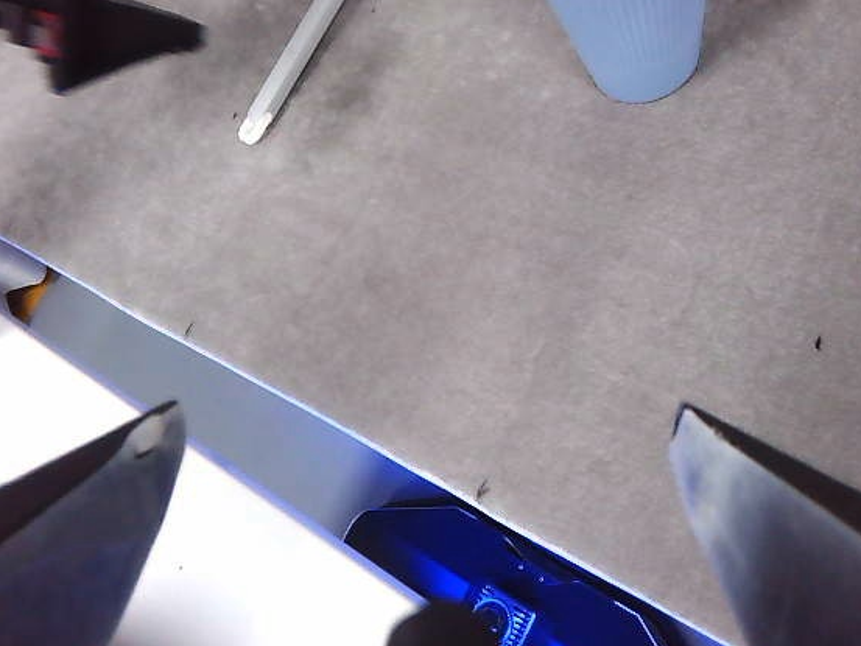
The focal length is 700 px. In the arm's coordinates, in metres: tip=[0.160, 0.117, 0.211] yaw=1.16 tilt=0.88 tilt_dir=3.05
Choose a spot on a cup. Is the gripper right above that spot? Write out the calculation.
Cup: at (631, 7)
Going straight down, the gripper lands at: (595, 540)
Error right in the picture ≈ 0.047 m
Error up in the picture ≈ 0.200 m
Picture right, in the arm's axes = (cos(yaw), sin(yaw)) = (cos(1.16), sin(1.16)) = (0.399, 0.917)
Picture up, in the arm's axes = (-sin(yaw), cos(yaw)) = (-0.917, 0.399)
Move = error right × picture right + error up × picture up = 0.047 × (0.399, 0.917) + 0.200 × (-0.917, 0.399) = (-0.165, 0.123) m
Goal = tip + move = (0.160, 0.117) + (-0.165, 0.123) = (-0.005, 0.240) m
Distance to move = √((-0.165)² + 0.123²) = 0.206 m
Lined up (within 0.02 m)? 0.206 ≥ 0.02, so no
